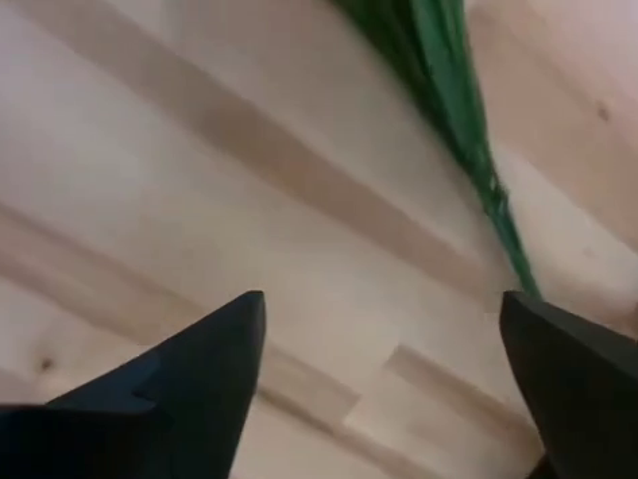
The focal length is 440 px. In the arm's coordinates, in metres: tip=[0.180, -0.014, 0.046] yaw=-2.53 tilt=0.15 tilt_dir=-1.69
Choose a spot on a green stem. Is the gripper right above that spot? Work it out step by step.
Green stem: at (464, 109)
Where the gripper would land: (361, 244)
Error right in the image ≈ 0.038 m
Error up in the image ≈ 0.051 m
Image right, in the arm's axes = (cos(yaw), sin(yaw)) = (cos(-2.53), sin(-2.53)) = (-0.819, -0.574)
Image up, in the arm's axes = (-sin(yaw), cos(yaw)) = (0.574, -0.819)
Move = error right · image right + error up · image up = 0.038 · (-0.819, -0.574) + 0.051 · (0.574, -0.819) = (-0.002, -0.064) m
New position = tip + move = (0.180, -0.014) + (-0.002, -0.064) = (0.178, -0.078) m
Length of the move = √((-0.002)² + (-0.064)²) = 0.064 m
Lined up (within 0.02 m)? 0.064 ≥ 0.02, so no
